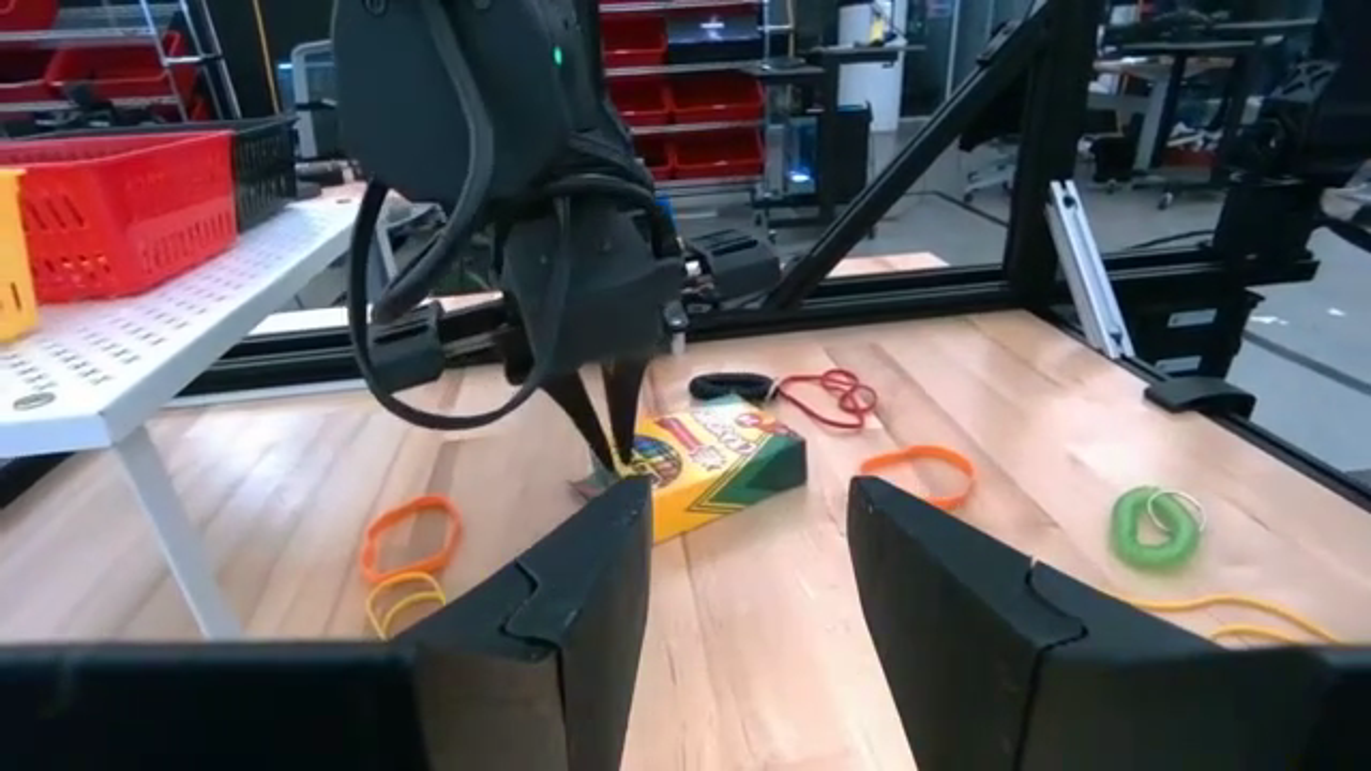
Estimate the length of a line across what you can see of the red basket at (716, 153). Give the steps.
True size ≈ 47.7 cm
Edges: (671, 156), (760, 152)
Apparent size = √((760 - 671)² + (156 - 152)²) = 89 px
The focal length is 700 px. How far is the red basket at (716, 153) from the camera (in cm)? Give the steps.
Depth = focal length × true size / apparent size = 700 × 47.7 / 89 = 375.2 cm
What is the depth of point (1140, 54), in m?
4.086
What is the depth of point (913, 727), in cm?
8.4
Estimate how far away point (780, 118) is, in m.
3.553
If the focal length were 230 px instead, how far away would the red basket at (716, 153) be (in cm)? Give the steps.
Depth = focal length × true size / apparent size = 230 × 47.7 / 89 = 123.3 cm
